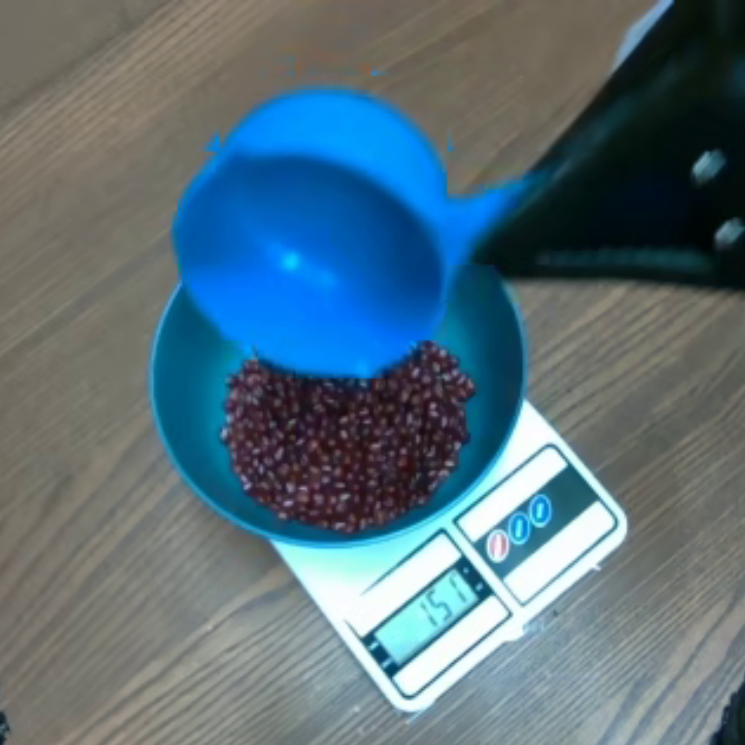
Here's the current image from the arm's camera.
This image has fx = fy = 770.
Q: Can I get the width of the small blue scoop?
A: 7.9 cm
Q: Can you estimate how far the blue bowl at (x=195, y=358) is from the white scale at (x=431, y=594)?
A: 16.5 cm
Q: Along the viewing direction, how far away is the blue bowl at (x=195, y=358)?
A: 36.9 cm
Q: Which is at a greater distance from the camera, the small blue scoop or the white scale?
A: the white scale
